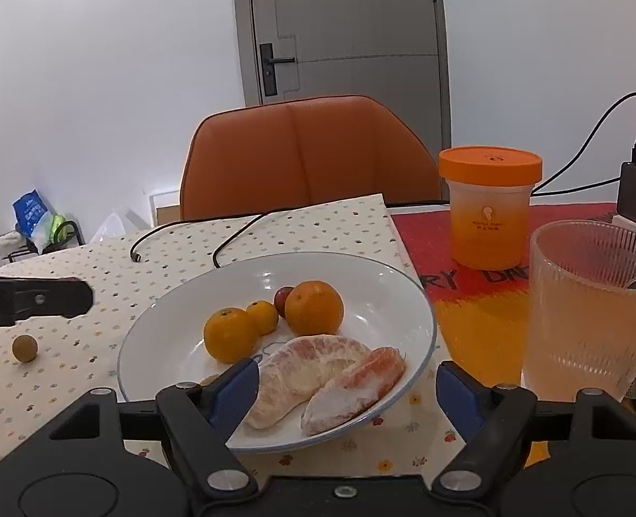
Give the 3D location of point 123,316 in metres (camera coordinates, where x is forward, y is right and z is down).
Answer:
(0.353, -0.192, 0.055)

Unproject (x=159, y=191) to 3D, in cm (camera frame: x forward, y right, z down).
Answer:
(176.4, -75.3, -32.0)

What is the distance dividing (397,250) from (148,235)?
35.8cm

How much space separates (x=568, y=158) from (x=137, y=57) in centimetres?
174.0

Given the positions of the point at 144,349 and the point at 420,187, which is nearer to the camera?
the point at 144,349

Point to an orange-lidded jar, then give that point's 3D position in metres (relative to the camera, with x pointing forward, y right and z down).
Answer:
[489, 205], at (0.330, 0.153, -0.048)

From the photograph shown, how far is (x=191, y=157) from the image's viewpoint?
0.63 metres

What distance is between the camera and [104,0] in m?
1.37

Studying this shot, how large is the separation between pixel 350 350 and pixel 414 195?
1.760 feet

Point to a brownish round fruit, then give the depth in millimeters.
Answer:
(25,347), 292 millimeters

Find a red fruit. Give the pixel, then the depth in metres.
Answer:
(282, 299), 0.299 metres

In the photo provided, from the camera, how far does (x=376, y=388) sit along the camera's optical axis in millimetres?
193

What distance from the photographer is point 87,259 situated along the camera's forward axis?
516 millimetres

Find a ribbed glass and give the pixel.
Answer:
[600,314]

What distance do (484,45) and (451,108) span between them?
442mm

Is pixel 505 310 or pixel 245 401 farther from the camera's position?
pixel 505 310

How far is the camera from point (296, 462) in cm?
19.2

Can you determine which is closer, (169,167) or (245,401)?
(245,401)

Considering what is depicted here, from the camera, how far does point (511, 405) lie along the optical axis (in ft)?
0.26

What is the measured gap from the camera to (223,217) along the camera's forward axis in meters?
0.59

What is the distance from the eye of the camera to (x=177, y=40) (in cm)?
149.1
